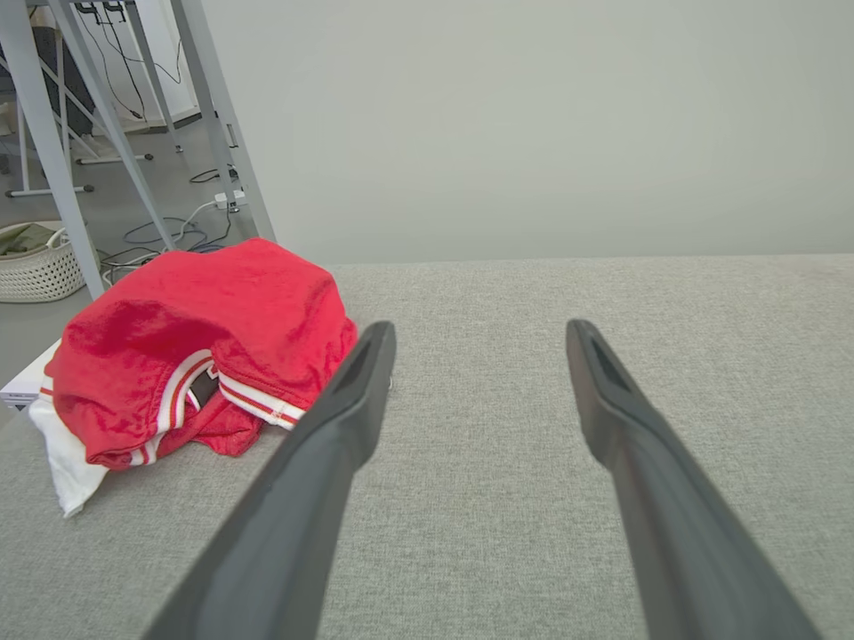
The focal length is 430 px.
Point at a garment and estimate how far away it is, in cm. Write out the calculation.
Pixel: (198, 347)
Edge pixels: (30, 416), (342, 303)
Size in pixels = sqrt((342 - 30)^2 + (416 - 303)^2) = 332 px
Physical size ≈ 23.1 cm
Distance from the camera = focal length * physical size / size in pixels = 430 * 23.1 / 332 = 29.9 cm
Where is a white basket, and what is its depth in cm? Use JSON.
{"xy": [16, 261], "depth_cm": 100.5}
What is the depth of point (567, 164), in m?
0.606
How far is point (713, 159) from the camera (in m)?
0.581
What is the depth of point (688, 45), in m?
0.505
